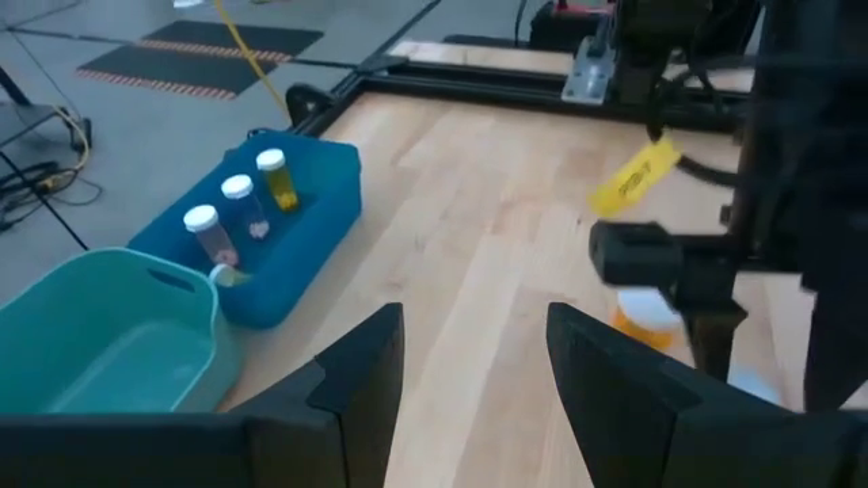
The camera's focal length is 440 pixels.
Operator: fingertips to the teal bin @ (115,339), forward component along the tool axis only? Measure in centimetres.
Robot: 20.6
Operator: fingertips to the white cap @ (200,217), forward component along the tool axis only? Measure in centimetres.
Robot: 25.4
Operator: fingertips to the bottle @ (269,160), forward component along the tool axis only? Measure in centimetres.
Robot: 32.2
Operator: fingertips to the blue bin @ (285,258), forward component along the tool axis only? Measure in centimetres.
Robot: 22.1
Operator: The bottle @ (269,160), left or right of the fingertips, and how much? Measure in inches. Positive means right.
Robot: -6.7
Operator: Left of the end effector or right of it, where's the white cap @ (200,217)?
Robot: left
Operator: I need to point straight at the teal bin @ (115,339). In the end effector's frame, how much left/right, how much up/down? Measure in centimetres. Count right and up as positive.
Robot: (-26.9, -13.3)
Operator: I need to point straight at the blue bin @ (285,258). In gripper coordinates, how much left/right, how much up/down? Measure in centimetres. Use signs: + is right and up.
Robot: (-12.9, -6.8)
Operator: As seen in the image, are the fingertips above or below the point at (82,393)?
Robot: above
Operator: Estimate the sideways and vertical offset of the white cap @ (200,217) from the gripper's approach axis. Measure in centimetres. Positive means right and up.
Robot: (-20.9, -4.5)
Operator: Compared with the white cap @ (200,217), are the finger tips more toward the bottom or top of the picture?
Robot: bottom
